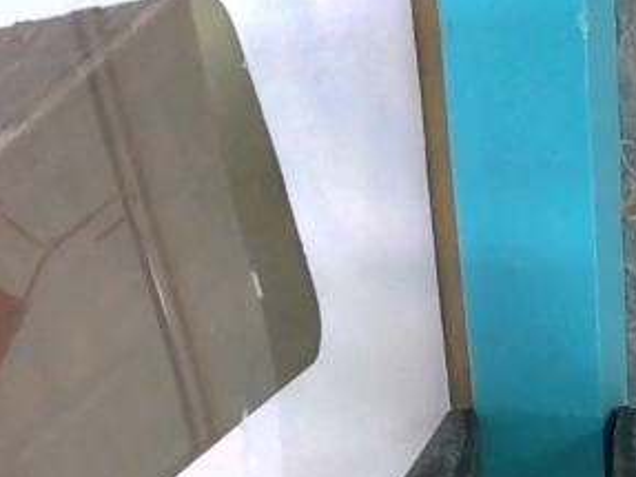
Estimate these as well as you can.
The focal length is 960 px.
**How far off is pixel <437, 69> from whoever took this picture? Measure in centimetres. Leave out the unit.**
13.4

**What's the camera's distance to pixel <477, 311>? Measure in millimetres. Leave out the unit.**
127

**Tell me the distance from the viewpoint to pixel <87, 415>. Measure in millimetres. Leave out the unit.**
194

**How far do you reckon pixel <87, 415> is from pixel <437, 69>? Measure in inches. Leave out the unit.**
4.0

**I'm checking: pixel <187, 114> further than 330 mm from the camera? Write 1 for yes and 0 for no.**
0

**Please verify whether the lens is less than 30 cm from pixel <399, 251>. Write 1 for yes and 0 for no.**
1

